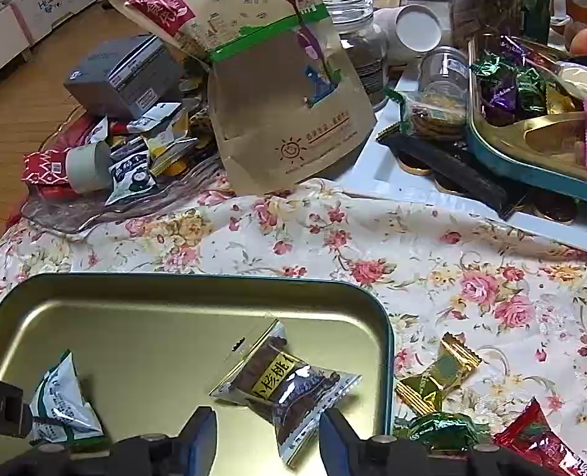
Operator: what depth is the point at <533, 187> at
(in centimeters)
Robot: approximately 33.3 cm
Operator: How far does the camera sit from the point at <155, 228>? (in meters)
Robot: approximately 0.373 m
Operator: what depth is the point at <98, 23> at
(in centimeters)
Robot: approximately 191.7 cm
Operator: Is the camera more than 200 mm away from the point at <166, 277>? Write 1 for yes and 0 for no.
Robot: 1
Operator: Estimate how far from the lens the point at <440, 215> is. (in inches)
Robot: approximately 12.8 in
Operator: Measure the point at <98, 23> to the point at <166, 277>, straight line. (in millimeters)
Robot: approximately 2080 mm
